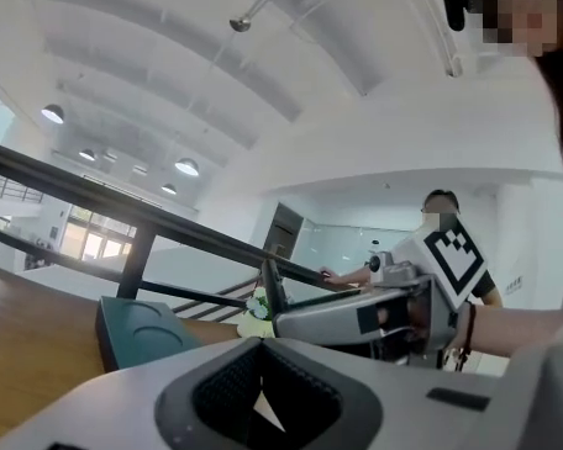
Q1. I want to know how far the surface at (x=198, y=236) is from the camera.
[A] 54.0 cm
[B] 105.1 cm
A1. A

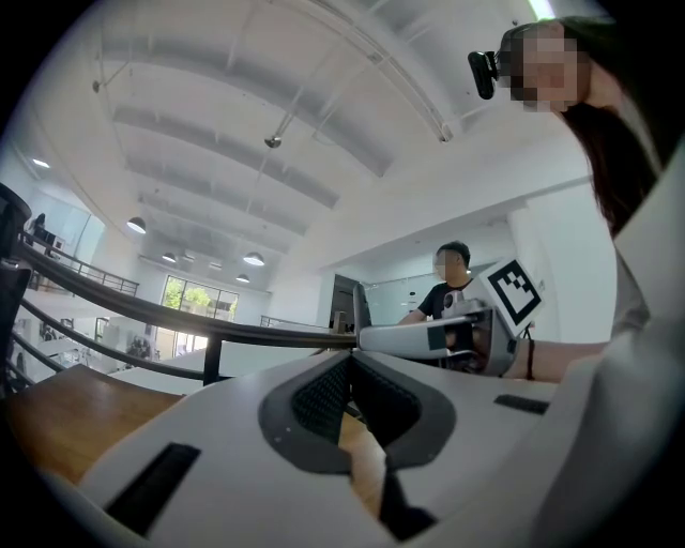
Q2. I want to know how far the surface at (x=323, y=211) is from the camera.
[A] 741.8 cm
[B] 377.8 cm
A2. B

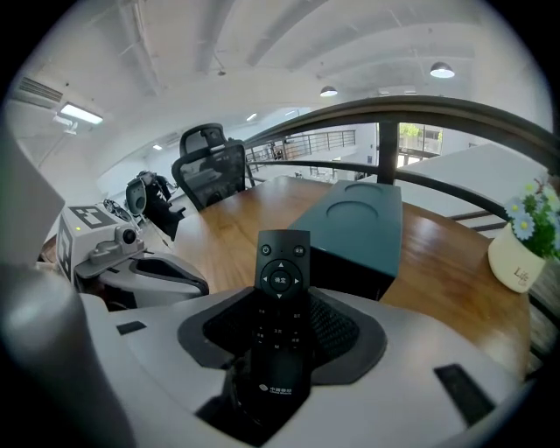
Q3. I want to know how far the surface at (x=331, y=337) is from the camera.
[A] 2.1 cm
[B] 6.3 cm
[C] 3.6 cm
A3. B

